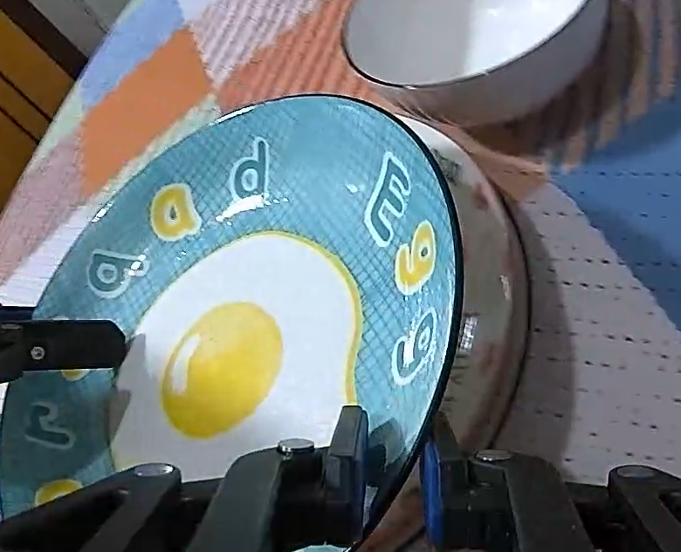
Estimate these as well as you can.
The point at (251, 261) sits 22.8 centimetres from the camera.
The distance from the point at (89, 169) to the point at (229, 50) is 14.1 centimetres.
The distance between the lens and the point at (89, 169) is 47.6 centimetres.
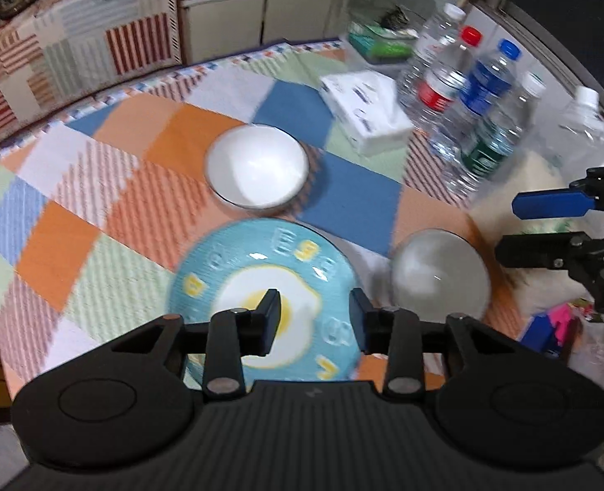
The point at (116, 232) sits 35.0 centimetres from the camera.
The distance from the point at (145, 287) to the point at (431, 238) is 33.1 centimetres.
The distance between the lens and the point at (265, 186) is 39.2 centimetres.
